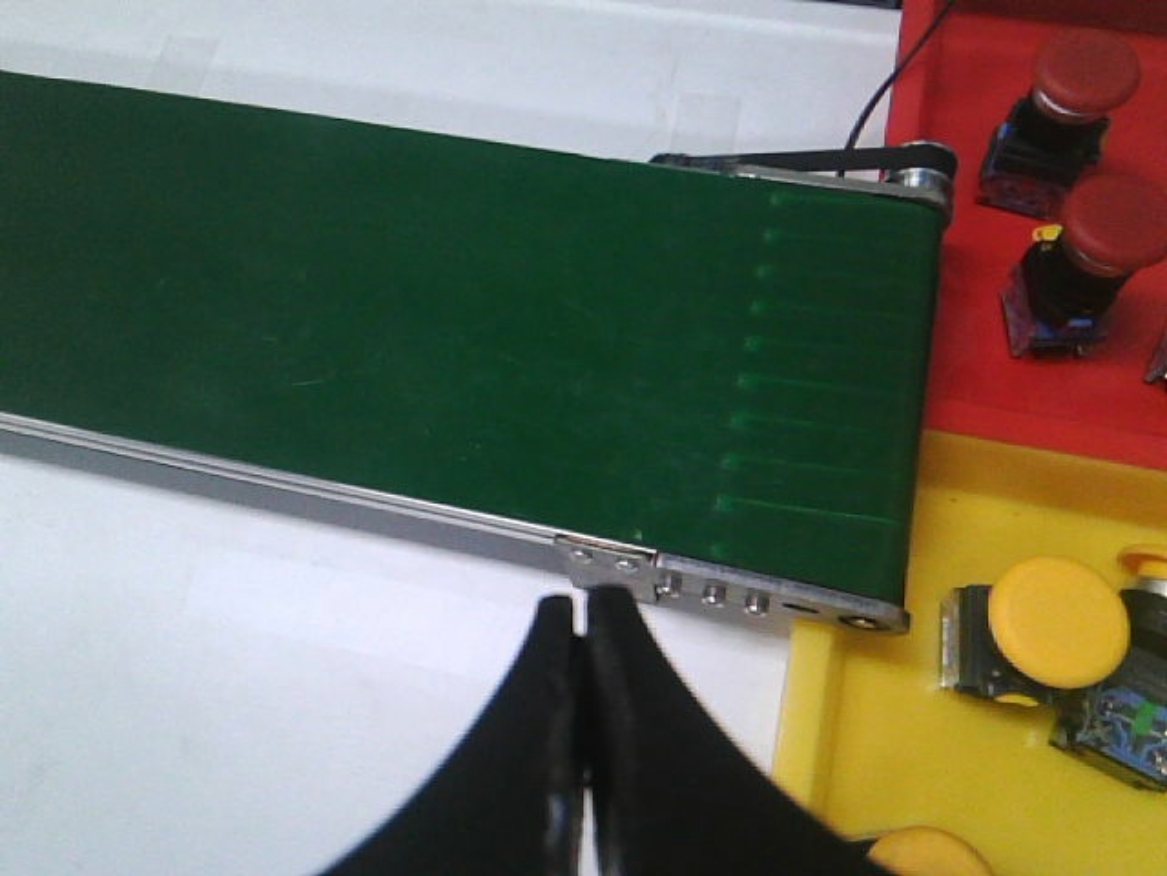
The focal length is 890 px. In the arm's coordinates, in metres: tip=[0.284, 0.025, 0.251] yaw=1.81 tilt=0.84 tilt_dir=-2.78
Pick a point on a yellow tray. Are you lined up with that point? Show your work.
Yellow tray: pixel (885, 749)
Spot straight below the gripper: (672, 778)
Error right in the picture ≈ 0.072 m
Error up in the picture ≈ 0.012 m
Picture right, in the arm's axes = (cos(yaw), sin(yaw)) = (cos(1.81), sin(1.81)) = (-0.237, 0.972)
Picture up, in the arm's axes = (-sin(yaw), cos(yaw)) = (-0.972, -0.237)
Move = error right * picture right + error up * picture up = 0.072 * (-0.237, 0.972) + 0.012 * (-0.972, -0.237) = (-0.029, 0.067) m
Target = tip + move = (0.284, 0.025) + (-0.029, 0.067) = (0.255, 0.092) m
Distance to move = sqrt((-0.029)^2 + 0.067^2) = 0.073 m
Lined up (within 0.02 m)? 0.073 >= 0.02, so no
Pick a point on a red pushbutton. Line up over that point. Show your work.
Red pushbutton: pixel (1113, 214)
Spot straight below the gripper: (672, 778)
Error right in the picture ≈ 0.162 m
Error up in the picture ≈ 0.169 m
Picture right, in the arm's axes = (cos(yaw), sin(yaw)) = (cos(1.81), sin(1.81)) = (-0.237, 0.972)
Picture up, in the arm's axes = (-sin(yaw), cos(yaw)) = (-0.972, -0.237)
Move = error right * picture right + error up * picture up = 0.162 * (-0.237, 0.972) + 0.169 * (-0.972, -0.237) = (-0.203, 0.117) m
Target = tip + move = (0.284, 0.025) + (-0.203, 0.117) = (0.081, 0.142) m
Distance to move = sqrt((-0.203)^2 + 0.117^2) = 0.234 m
Lined up to begin with (within 0.02 m)? 0.234 >= 0.02, so no
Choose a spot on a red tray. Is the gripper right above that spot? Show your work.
Red tray: pixel (1091, 406)
Spot straight below the gripper: (672, 778)
Error right in the picture ≈ 0.174 m
Error up in the picture ≈ 0.138 m
Picture right, in the arm's axes = (cos(yaw), sin(yaw)) = (cos(1.81), sin(1.81)) = (-0.237, 0.972)
Picture up, in the arm's axes = (-sin(yaw), cos(yaw)) = (-0.972, -0.237)
Move = error right * picture right + error up * picture up = 0.174 * (-0.237, 0.972) + 0.138 * (-0.972, -0.237) = (-0.175, 0.136) m
Target = tip + move = (0.284, 0.025) + (-0.175, 0.136) = (0.109, 0.161) m
Distance to move = sqrt((-0.175)^2 + 0.136^2) = 0.222 m
Lined up (within 0.02 m)? 0.222 >= 0.02, so no
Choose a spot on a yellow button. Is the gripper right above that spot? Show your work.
Yellow button: pixel (1060, 625)
Spot straight below the gripper: (672, 778)
Error right in the picture ≈ 0.114 m
Error up in the picture ≈ 0.035 m
Picture right, in the arm's axes = (cos(yaw), sin(yaw)) = (cos(1.81), sin(1.81)) = (-0.237, 0.972)
Picture up, in the arm's axes = (-sin(yaw), cos(yaw)) = (-0.972, -0.237)
Move = error right * picture right + error up * picture up = 0.114 * (-0.237, 0.972) + 0.035 * (-0.972, -0.237) = (-0.061, 0.103) m
Target = tip + move = (0.284, 0.025) + (-0.061, 0.103) = (0.223, 0.128) m
Distance to move = sqrt((-0.061)^2 + 0.103^2) = 0.120 m
Lined up (within 0.02 m)? 0.120 >= 0.02, so no
